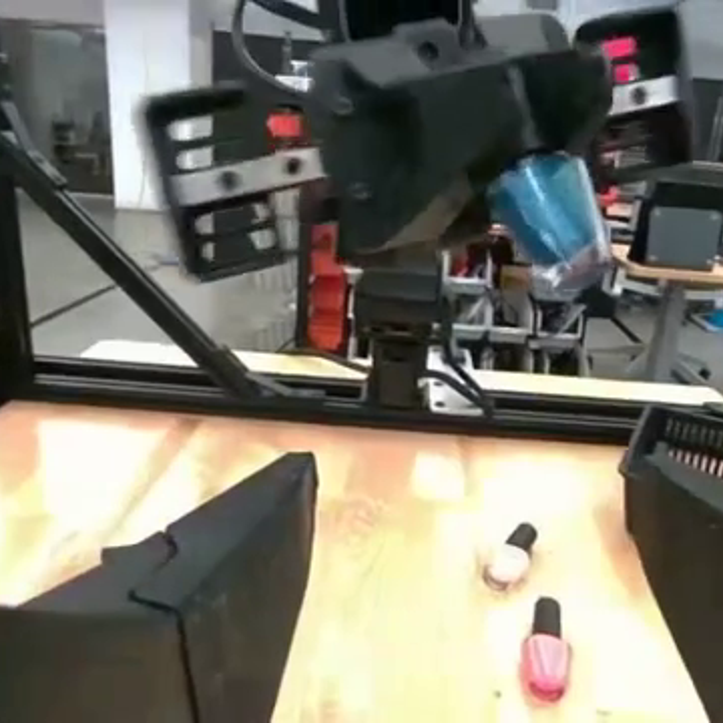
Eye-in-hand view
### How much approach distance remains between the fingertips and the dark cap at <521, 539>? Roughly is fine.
27 cm.

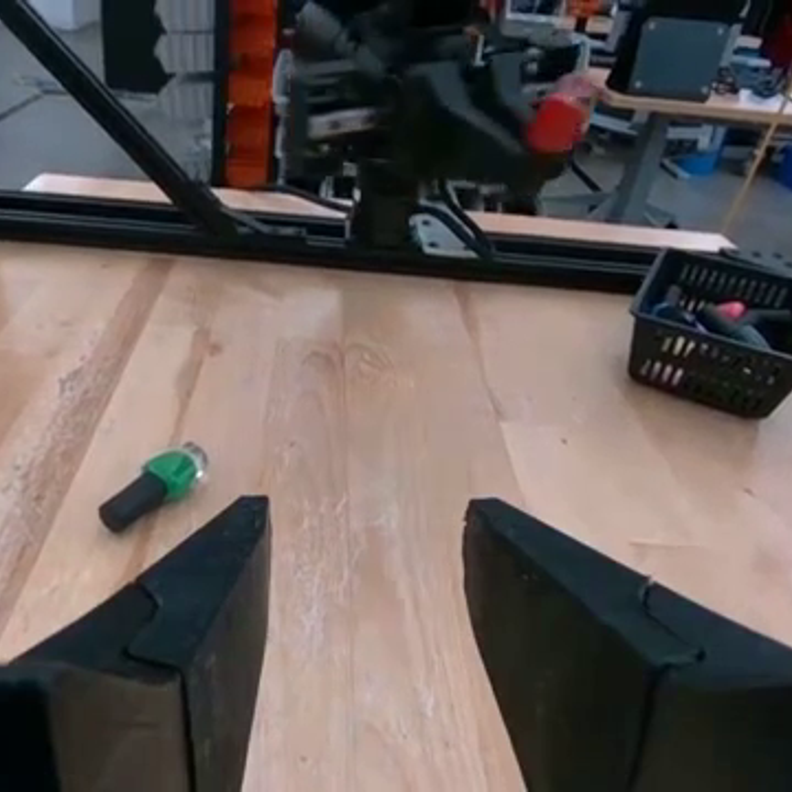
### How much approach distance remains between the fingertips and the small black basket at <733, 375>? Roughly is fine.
32 cm.

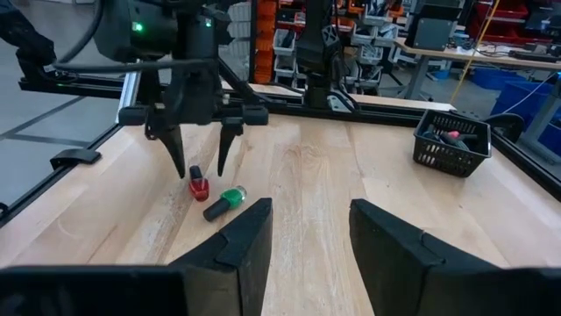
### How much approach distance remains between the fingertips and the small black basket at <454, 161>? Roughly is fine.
32 cm.

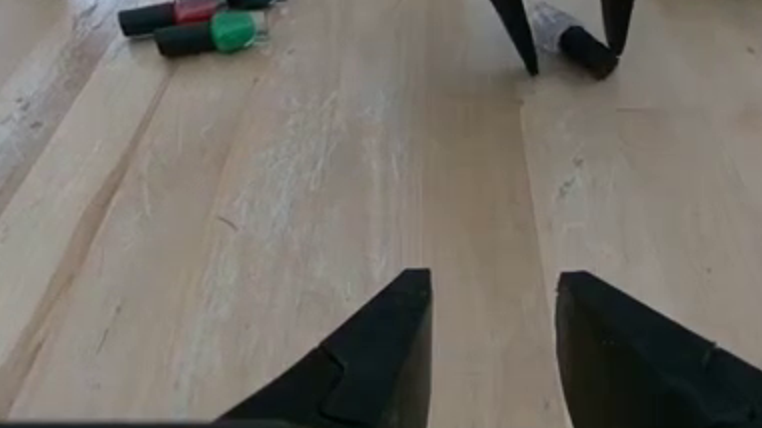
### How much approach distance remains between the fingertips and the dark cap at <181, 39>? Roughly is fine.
27 cm.

